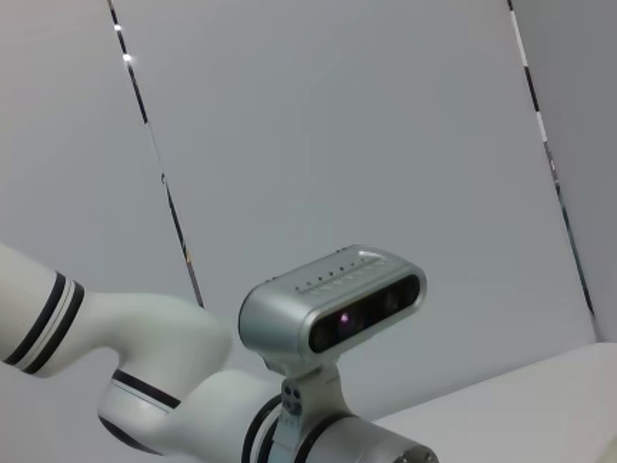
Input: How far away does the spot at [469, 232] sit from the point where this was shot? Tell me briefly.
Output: 93.7 cm, roughly.
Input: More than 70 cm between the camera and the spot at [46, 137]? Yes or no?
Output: yes
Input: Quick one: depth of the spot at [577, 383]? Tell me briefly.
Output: Maybe 83.7 cm.
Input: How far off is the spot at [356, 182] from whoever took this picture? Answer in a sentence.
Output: That's 91.2 cm.
